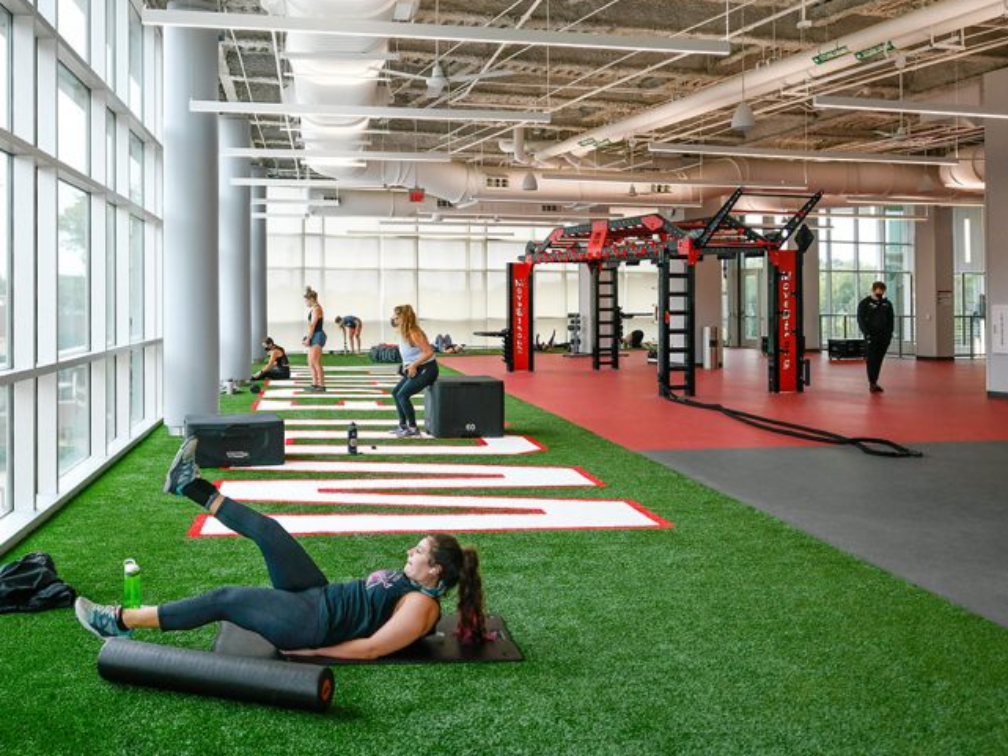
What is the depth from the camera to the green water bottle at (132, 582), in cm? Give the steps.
Edges: (132, 558), (132, 607)
Actual size parallel to the image plane ~ 23.1 cm
Size in pixels = 607 - 558 = 49 px
Focal length ~ 970 px
Depth = focal length * actual size / size in pixels = 970 * 23.1 / 49 = 457.3 cm
